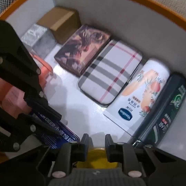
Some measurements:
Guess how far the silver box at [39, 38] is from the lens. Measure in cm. 18.5 centimeters
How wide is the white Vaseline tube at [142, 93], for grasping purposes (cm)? 4.8 centimeters
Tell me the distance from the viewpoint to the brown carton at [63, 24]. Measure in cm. 18.9 centimeters
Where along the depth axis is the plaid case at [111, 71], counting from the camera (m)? 0.186 meters
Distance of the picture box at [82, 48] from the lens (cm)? 19.6 centimeters
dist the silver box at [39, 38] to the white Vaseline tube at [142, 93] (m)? 0.196 meters
